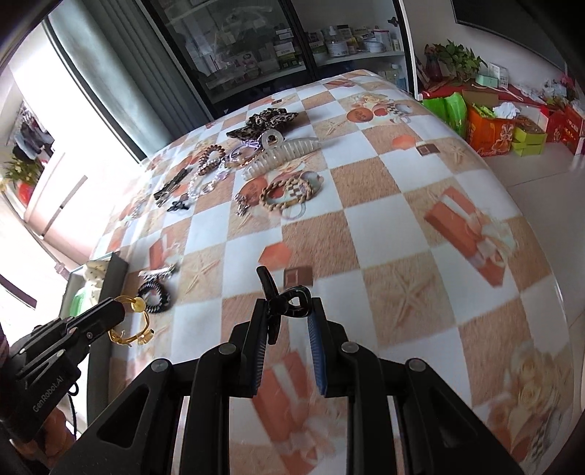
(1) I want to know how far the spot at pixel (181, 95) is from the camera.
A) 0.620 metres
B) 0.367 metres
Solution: A
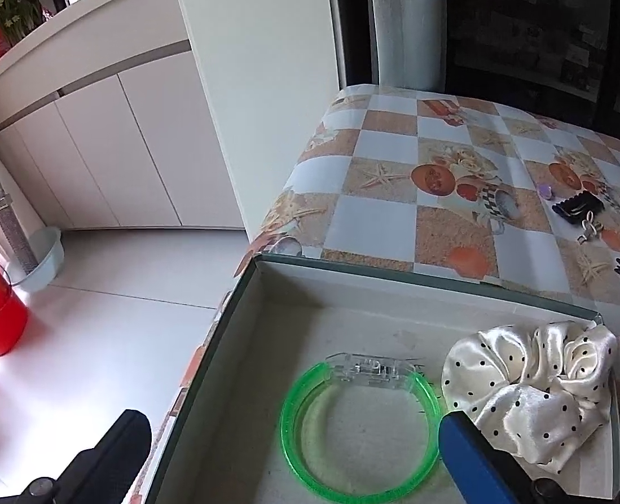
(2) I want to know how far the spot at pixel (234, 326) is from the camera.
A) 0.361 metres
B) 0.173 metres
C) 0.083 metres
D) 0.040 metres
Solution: B
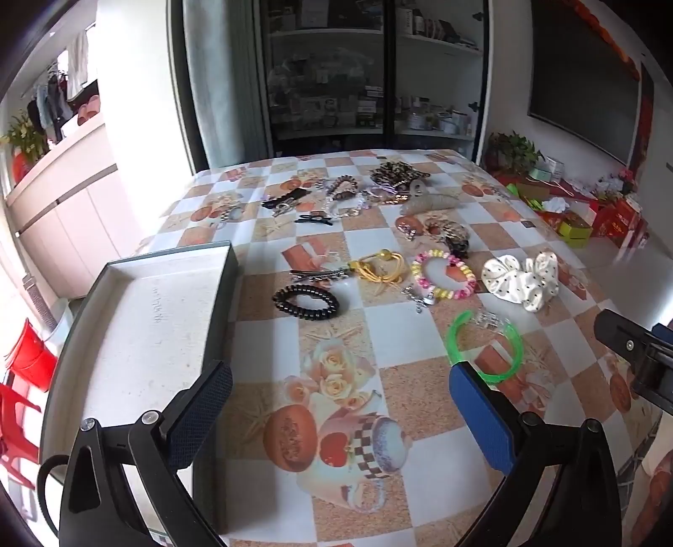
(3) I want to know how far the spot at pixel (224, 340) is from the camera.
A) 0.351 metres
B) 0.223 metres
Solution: B
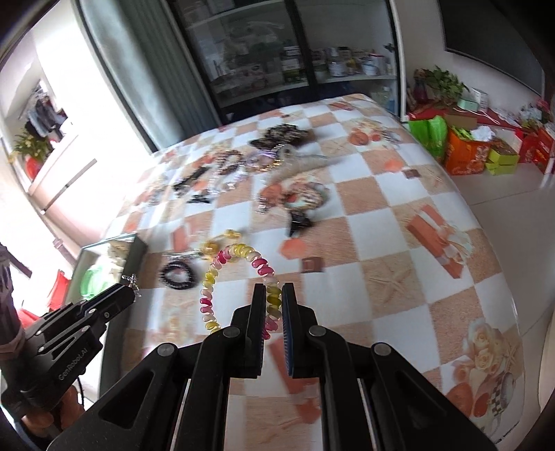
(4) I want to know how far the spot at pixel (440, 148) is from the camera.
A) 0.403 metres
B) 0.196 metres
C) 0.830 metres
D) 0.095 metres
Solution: C
